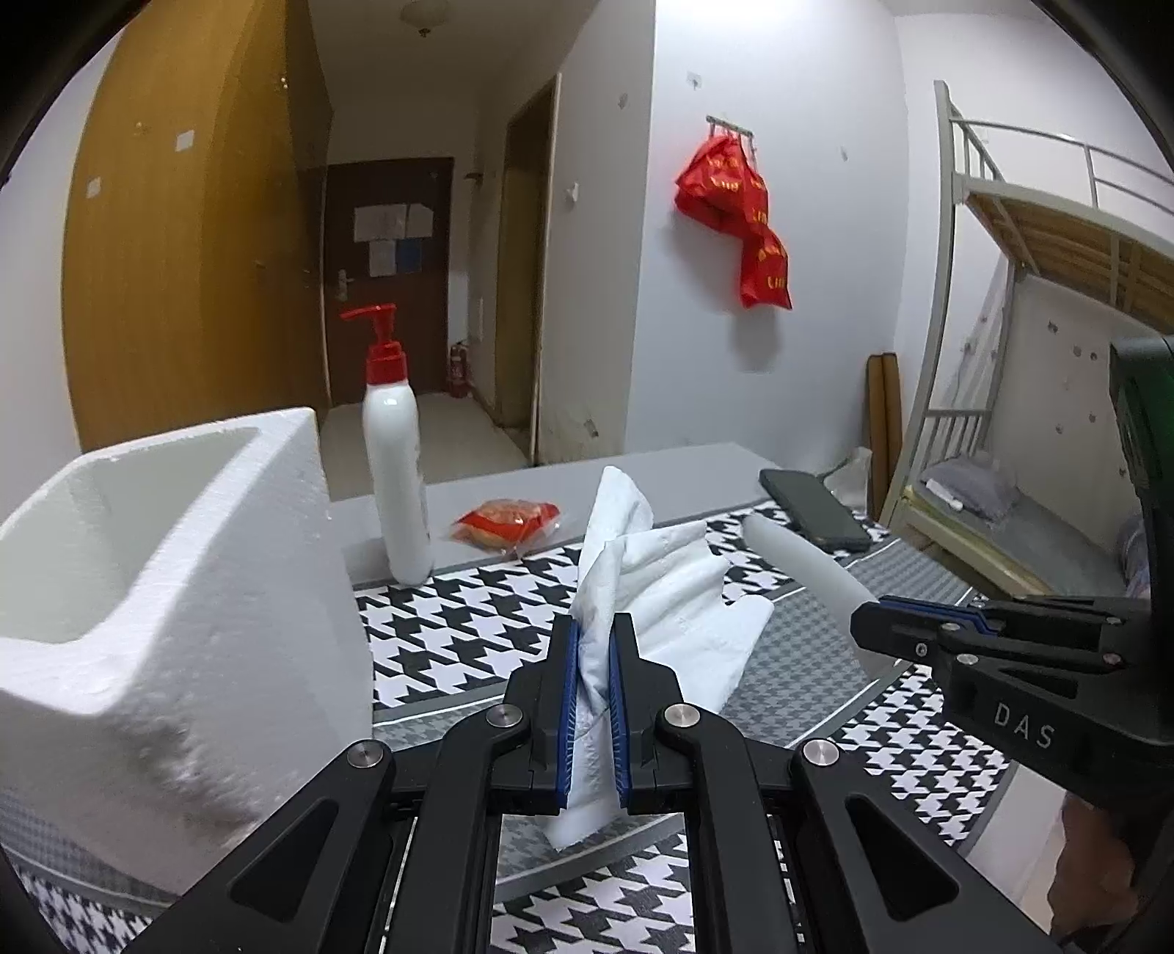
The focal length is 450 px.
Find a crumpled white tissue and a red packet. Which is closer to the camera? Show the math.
Crumpled white tissue: at (661, 588), depth ~ 14.5 cm
Red packet: at (507, 522), depth ~ 36.6 cm
Comparison: 14.5 < 36.6
Answer: crumpled white tissue
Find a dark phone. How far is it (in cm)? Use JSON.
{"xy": [811, 511], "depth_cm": 43.5}
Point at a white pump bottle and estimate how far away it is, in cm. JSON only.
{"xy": [397, 470], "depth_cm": 27.5}
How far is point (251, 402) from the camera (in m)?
1.280
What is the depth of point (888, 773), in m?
0.184
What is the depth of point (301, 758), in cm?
9.9
